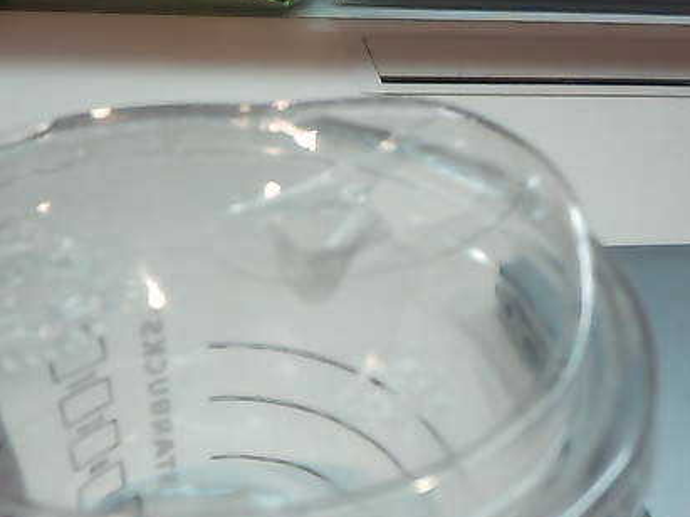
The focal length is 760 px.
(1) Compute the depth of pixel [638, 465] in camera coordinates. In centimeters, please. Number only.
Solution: 18.2
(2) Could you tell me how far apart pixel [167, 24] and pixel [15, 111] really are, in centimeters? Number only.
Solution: 17.3
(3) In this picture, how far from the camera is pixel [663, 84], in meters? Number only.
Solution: 0.492
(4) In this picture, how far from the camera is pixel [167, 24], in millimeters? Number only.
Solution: 524
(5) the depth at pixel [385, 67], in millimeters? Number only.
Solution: 477
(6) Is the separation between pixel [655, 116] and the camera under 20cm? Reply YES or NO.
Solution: NO
